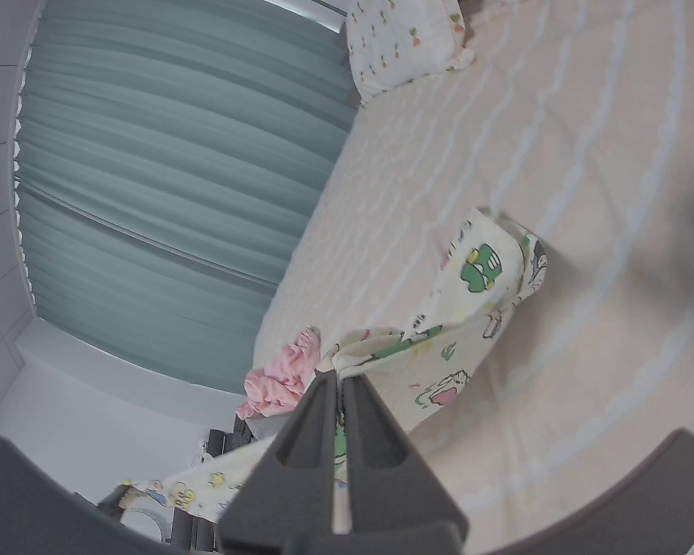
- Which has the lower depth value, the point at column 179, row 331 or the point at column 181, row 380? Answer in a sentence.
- The point at column 179, row 331 is nearer the lens.
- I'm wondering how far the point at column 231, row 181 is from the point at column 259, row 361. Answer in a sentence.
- My estimate is 4 ft.
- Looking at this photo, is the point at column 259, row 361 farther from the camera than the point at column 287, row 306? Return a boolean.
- True
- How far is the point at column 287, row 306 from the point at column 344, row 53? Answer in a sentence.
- My estimate is 4 ft.
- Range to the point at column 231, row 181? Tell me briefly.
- Around 4 ft.
